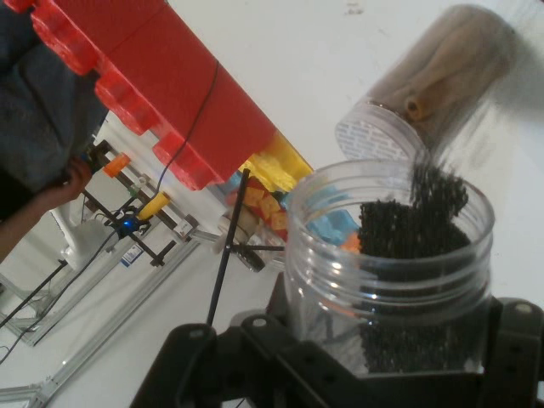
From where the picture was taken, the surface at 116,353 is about 247 cm away.
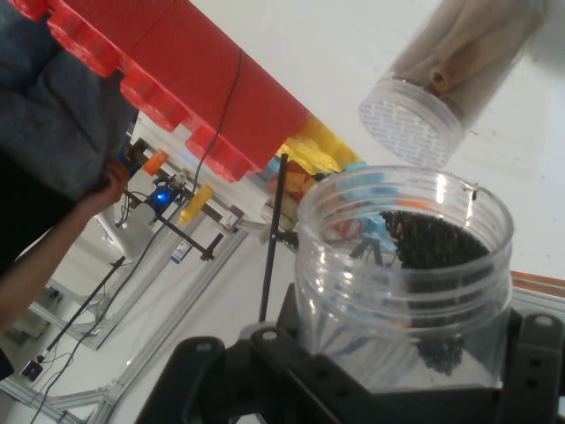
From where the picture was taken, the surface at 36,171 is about 99 cm away.
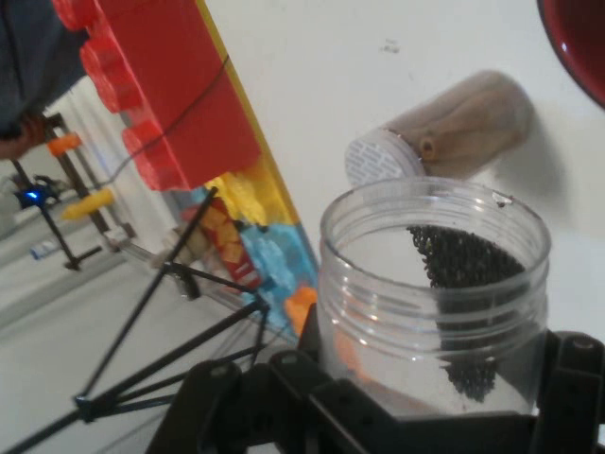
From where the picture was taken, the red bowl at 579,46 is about 28 cm away.
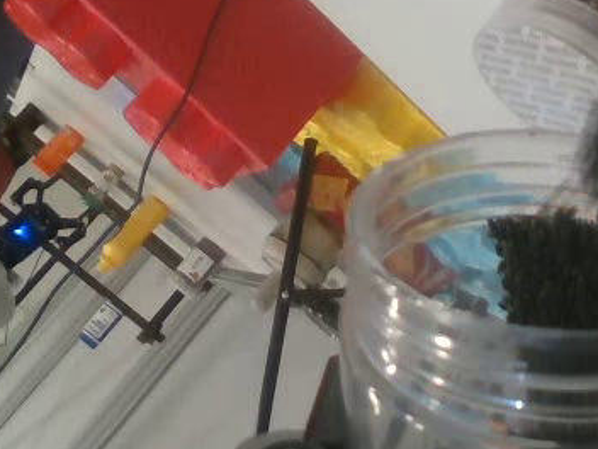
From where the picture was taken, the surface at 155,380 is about 272 cm away.
